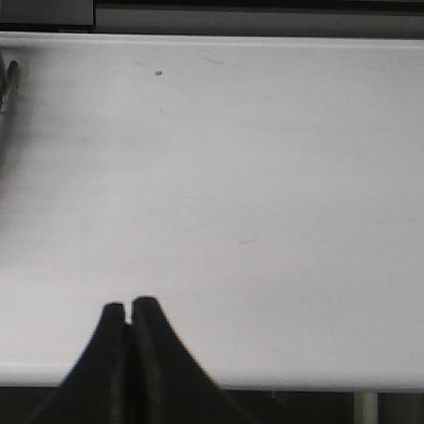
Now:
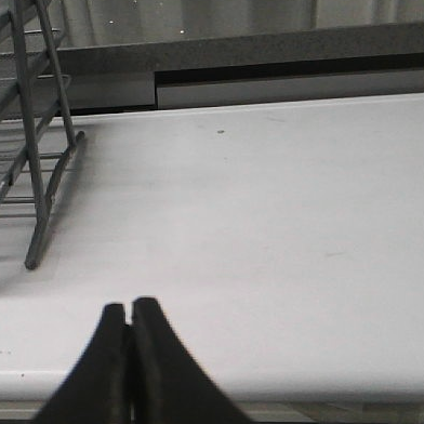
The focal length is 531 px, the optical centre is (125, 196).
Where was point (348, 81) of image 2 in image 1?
[288, 21]
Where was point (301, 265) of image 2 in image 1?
[218, 252]
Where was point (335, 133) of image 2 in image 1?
[268, 86]
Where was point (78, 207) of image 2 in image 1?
[12, 166]
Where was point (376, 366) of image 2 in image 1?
[268, 363]
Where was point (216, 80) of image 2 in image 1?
[158, 7]
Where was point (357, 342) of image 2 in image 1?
[255, 338]
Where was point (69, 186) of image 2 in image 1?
[3, 136]
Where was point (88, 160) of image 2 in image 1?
[21, 101]
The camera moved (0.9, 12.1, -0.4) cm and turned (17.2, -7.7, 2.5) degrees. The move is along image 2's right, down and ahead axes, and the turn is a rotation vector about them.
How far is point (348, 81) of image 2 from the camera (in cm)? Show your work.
Same point in image 1: (288, 21)
Lens distortion: small
Without the rotation = (288, 21) rotated by (-17.2, 7.7, -2.5) degrees = (355, 174)
Shift in y = 174 - 81 = 93 px
Pixels from centre = 174 - 196 = -22 px
Depth = (focal length * move down - pixels from centre * move ahead) / shift = (531 * 12.1 - (-22) * (-0.4)) / 93 = (6425.1 - 8.8) / 93 = 6416.3 / 93 = 69.0 cm
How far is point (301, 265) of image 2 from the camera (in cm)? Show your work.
Same point in image 1: (218, 252)
Lens distortion: small
Without the rotation = (218, 252) rotated by (-17.2, 7.7, -2.5) degrees = (312, 423)
Shift in y = 423 - 265 = 158 px
Pixels from centre = 423 - 196 = 227 px
Depth = (focal length * move down - pixels from centre * move ahead) / shift = (531 * 12.1 - 227 * (-0.4)) / 158 = (6425.1 - (-90.8)) / 158 = 6515.9 / 158 = 41.2 cm
